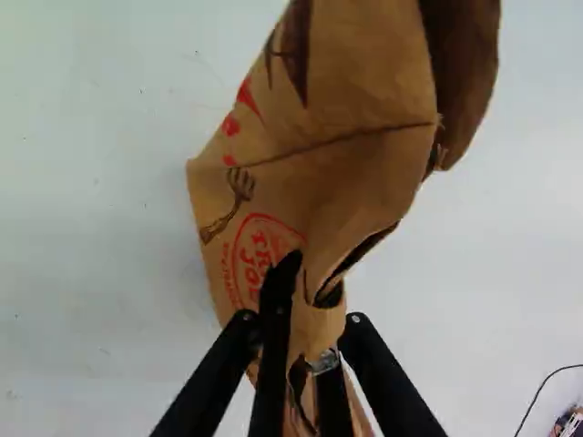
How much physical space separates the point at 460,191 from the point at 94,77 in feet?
2.369

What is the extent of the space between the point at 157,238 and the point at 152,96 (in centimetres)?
19.9

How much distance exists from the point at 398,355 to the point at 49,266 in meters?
0.762

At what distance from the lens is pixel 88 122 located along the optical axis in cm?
27.3

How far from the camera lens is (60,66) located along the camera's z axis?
25.0 cm

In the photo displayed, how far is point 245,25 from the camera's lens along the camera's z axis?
0.308 metres

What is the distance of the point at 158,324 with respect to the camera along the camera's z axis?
362 millimetres

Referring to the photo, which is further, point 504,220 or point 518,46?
point 504,220

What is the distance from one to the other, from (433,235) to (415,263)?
0.272ft

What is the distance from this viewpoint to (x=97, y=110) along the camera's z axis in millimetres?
273

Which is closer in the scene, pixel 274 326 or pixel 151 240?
pixel 274 326

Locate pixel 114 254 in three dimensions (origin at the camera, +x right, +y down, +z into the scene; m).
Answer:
(-0.274, 0.041, 0.318)

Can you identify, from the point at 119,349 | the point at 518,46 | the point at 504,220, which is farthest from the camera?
the point at 504,220

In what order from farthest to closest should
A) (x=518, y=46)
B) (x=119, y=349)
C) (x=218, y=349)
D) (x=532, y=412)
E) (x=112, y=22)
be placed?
(x=532, y=412), (x=518, y=46), (x=119, y=349), (x=112, y=22), (x=218, y=349)

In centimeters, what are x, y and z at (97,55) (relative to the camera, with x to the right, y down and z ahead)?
(-25.2, -21.4, 26.0)

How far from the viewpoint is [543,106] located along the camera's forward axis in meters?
0.590

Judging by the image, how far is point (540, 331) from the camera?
38.64 inches

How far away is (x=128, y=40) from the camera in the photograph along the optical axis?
0.268m

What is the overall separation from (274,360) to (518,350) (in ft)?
4.489

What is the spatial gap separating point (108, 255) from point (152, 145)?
0.173 metres

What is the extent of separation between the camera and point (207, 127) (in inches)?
12.67

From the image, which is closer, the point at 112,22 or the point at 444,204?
the point at 112,22

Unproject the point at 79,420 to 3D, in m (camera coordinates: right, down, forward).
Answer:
(-0.376, 0.330, 0.347)
